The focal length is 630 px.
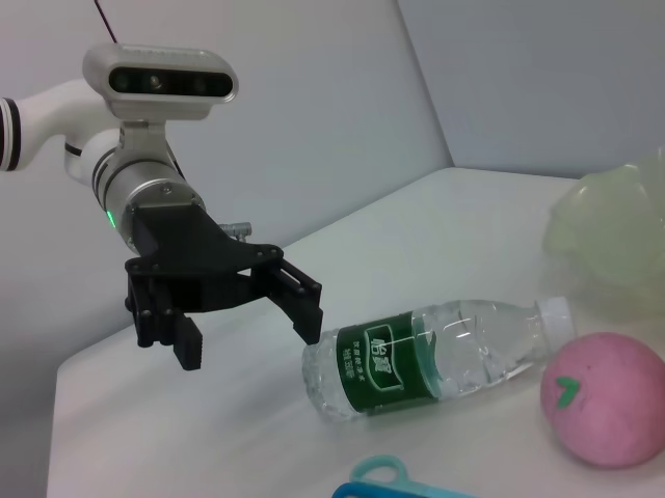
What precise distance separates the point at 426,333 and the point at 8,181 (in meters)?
0.573

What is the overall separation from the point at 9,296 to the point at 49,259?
0.204 ft

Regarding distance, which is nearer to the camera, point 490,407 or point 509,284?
point 490,407

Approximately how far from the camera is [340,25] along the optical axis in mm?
840

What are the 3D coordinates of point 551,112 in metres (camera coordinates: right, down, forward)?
(0.233, -0.152, 0.697)

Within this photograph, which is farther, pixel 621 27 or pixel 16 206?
pixel 16 206

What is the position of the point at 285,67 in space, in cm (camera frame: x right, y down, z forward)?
(-7.1, -24.0, 82.9)

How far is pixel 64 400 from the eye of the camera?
2.188 feet

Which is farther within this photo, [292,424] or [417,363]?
[292,424]

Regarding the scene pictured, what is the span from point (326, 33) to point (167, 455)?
22.75 inches

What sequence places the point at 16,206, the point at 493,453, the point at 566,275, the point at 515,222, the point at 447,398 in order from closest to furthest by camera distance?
the point at 493,453 → the point at 447,398 → the point at 566,275 → the point at 515,222 → the point at 16,206

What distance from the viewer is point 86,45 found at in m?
0.743

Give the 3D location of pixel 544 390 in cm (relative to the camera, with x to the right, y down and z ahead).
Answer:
(11.0, 7.5, 33.8)

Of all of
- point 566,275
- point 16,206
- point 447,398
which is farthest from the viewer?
point 16,206

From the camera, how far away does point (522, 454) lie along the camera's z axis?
1.148 ft

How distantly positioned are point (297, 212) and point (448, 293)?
0.366 meters

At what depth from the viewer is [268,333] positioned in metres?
0.631

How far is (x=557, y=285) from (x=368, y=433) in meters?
0.200

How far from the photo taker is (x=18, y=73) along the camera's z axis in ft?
2.376

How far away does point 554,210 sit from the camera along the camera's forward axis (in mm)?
498

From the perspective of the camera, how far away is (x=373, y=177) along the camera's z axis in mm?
909

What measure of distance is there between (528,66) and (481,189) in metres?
0.160

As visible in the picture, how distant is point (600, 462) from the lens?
31.5 cm
